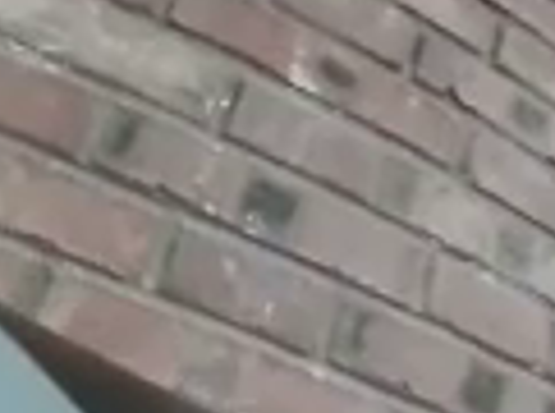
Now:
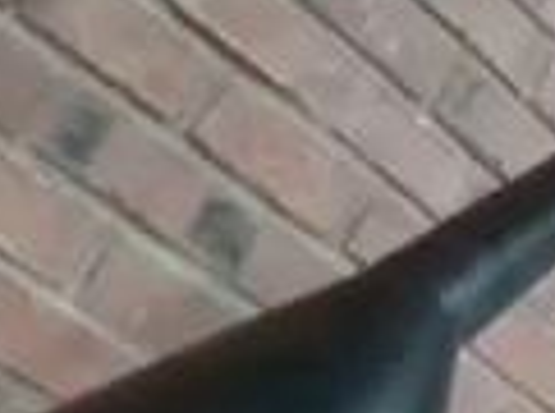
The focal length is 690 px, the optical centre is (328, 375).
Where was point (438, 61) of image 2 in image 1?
[319, 309]
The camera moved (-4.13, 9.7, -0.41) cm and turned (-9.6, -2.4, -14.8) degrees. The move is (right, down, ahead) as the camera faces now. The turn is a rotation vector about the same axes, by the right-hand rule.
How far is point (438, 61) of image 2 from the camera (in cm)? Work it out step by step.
In image 1: (319, 309)
Lens distortion: too large to triangulate
Estimated depth ~ 44.0 cm
